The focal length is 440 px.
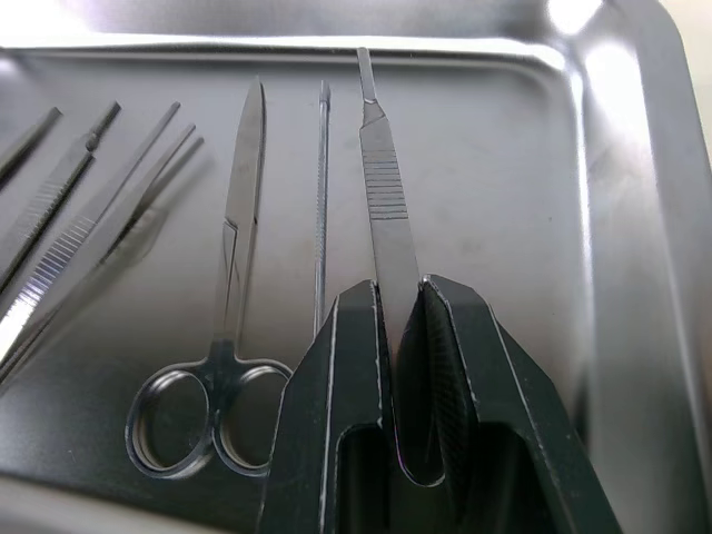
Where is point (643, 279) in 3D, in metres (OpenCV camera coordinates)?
(0.068, 0.004, 0.100)

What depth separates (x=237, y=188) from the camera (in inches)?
5.34

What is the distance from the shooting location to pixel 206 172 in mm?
142

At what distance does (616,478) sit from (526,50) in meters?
0.131

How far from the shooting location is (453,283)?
3.49 inches

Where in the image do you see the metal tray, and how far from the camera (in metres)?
(623, 200), 0.112 metres

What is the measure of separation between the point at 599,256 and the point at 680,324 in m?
0.025

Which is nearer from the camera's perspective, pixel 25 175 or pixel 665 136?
pixel 665 136

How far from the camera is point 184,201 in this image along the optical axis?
0.137 m

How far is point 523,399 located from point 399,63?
0.425 ft

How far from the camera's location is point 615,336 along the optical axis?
9.8 cm

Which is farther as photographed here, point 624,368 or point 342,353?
point 624,368

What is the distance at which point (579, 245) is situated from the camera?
11.3cm

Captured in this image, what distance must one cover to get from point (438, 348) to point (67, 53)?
216 millimetres

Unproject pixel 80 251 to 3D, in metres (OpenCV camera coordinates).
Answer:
(-0.081, -0.004, 0.129)

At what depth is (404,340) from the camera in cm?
8.3

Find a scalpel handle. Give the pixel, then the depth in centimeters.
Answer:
(384, 179), 10.7 centimeters

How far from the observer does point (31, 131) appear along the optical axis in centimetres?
16.8

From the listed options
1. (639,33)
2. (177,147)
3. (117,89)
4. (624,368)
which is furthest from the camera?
(117,89)
